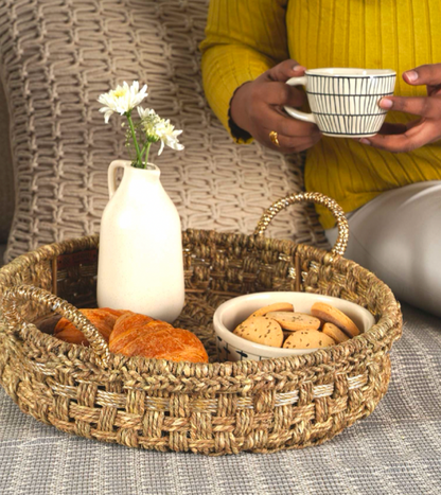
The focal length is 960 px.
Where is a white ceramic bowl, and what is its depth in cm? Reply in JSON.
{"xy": [264, 299], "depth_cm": 103.0}
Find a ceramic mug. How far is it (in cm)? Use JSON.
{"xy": [345, 100], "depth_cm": 102.6}
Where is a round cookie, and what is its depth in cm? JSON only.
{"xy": [295, 320], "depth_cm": 95.0}
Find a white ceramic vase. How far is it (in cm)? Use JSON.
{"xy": [140, 247], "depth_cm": 100.2}
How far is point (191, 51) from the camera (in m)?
1.42
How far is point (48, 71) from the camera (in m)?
1.33
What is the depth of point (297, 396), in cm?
84.5
